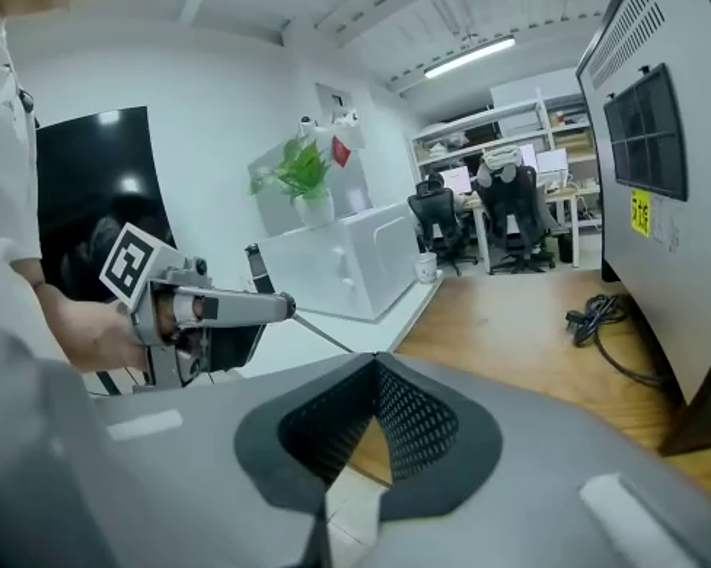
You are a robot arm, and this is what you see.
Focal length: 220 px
Comparing pixel (x=531, y=350) with pixel (x=408, y=249), the object at greater depth is pixel (x=408, y=249).
Between pixel (x=531, y=350) and pixel (x=583, y=227), the distance is 3016 mm.
Looking at pixel (x=424, y=107) and pixel (x=308, y=361), the camera sits closer to pixel (x=308, y=361).
Pixel (x=568, y=125) appears at a camera distance of 1403 mm.
